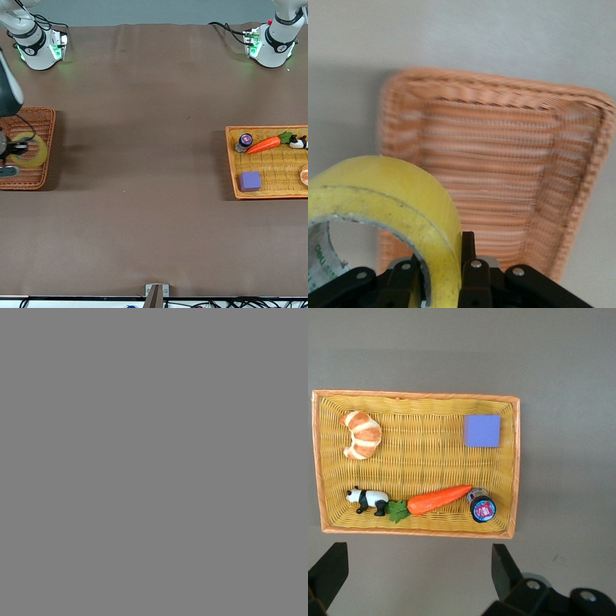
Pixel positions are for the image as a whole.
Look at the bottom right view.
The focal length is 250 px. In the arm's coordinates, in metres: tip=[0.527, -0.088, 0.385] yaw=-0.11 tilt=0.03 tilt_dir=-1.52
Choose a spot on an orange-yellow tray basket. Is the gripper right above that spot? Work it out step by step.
Orange-yellow tray basket: at (413, 430)
Spot straight below the gripper: (429, 472)
Offset right in the picture ≈ -0.032 m
Offset up in the picture ≈ 0.093 m
Picture right, in the arm's axes = (cos(yaw), sin(yaw)) = (cos(-0.11), sin(-0.11)) = (0.994, -0.110)
Picture up, in the arm's axes = (-sin(yaw), cos(yaw)) = (0.110, 0.994)
Move = offset right · picture right + offset up · picture up = -0.032 · (0.994, -0.110) + 0.093 · (0.110, 0.994) = (-0.022, 0.096) m
Target = tip + move = (0.527, -0.088) + (-0.022, 0.096) = (0.505, 0.008) m
Length of the move = √((-0.022)² + 0.096²) = 0.098 m
Lined up (within 0.02 m)? 0.098 ≥ 0.02, so no
